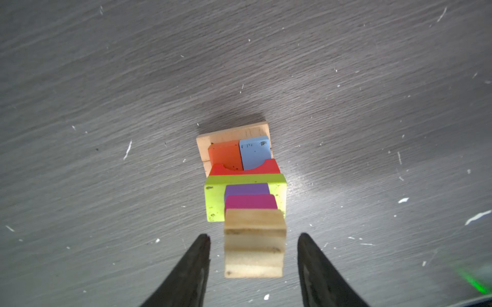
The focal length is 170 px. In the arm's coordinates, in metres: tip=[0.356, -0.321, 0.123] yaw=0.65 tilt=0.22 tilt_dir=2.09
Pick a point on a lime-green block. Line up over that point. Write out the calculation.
Lime-green block: at (216, 183)
Where the gripper would land: (249, 246)
Error right in the picture: about -0.022 m
Error up in the picture: about 0.018 m
Picture right, in the arm's axes = (cos(yaw), sin(yaw)) = (cos(0.65), sin(0.65)) = (0.796, 0.605)
Picture up, in the arm's axes = (-sin(yaw), cos(yaw)) = (-0.605, 0.796)
Move = error right * picture right + error up * picture up = -0.022 * (0.796, 0.605) + 0.018 * (-0.605, 0.796) = (-0.028, 0.001) m
New position = tip + move = (0.356, -0.321) + (-0.028, 0.001) = (0.328, -0.320) m
Length of the move = sqrt((-0.028)^2 + 0.001^2) = 0.028 m
Lined up before moving (within 0.02 m)? 0.028 >= 0.02, so no
